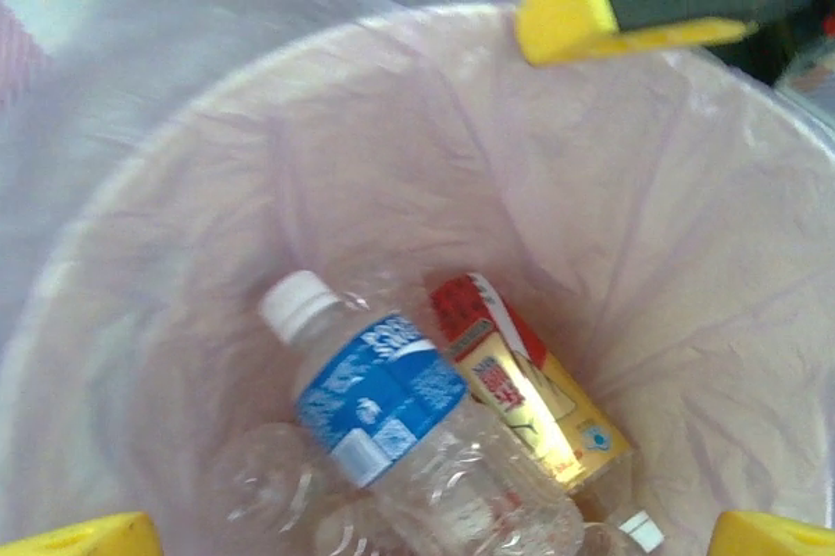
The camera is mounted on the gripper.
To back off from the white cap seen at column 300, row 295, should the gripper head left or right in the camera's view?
right
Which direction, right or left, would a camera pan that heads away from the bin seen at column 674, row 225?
left
